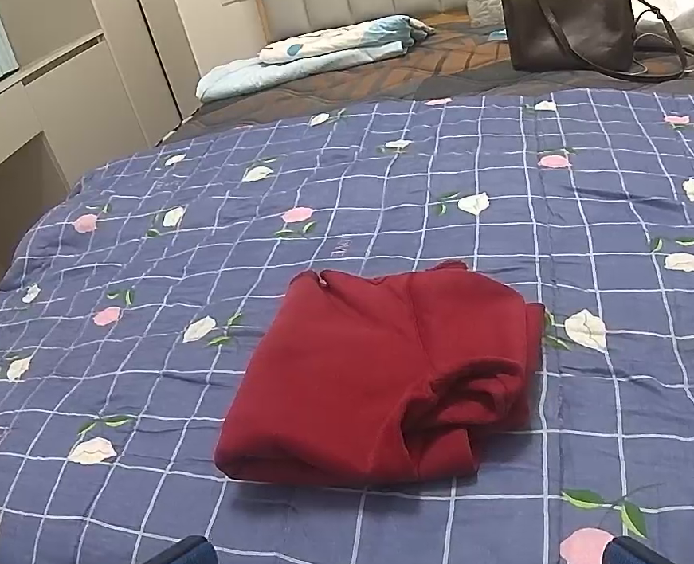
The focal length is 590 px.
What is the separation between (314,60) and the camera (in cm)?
167.4

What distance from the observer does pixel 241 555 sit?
1.425 ft

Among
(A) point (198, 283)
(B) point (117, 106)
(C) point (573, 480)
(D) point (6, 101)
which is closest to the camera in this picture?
(C) point (573, 480)

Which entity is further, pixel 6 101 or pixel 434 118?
pixel 6 101

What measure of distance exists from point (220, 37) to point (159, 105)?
1.426 feet

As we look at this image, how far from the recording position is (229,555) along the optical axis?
17.20 inches

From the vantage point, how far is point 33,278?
1010 mm

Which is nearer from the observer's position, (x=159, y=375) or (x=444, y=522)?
(x=444, y=522)

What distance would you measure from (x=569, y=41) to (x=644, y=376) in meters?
1.02

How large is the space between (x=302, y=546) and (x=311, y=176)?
2.197 feet

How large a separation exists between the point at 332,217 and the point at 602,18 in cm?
86.3

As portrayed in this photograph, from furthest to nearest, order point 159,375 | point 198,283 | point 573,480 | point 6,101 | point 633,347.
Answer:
point 6,101, point 198,283, point 159,375, point 633,347, point 573,480

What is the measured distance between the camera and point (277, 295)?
0.73m

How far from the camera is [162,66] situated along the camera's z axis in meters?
2.32

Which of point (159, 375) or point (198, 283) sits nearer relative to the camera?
point (159, 375)

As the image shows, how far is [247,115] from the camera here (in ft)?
5.03

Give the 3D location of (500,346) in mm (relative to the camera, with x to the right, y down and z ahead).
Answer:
(130, 54, 492)

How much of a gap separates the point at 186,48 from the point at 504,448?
2.50m

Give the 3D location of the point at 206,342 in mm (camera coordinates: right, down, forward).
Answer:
(-164, 66, 680)

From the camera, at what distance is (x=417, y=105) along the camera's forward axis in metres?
1.12

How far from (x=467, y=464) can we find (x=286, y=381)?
0.18 meters

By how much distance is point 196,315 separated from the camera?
73.7 centimetres

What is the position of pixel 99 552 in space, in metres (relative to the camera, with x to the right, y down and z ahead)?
(-0.235, 0.235, 0.471)
